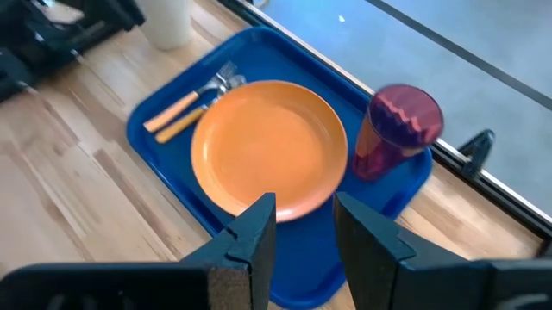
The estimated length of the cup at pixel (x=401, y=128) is 116 millimeters.
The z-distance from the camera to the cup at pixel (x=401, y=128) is 327 millimeters.
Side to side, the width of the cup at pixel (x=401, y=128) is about 82 millimeters.
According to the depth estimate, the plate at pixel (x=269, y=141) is 485 millimeters from the camera.
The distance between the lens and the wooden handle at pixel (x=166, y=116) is 501 millimeters.
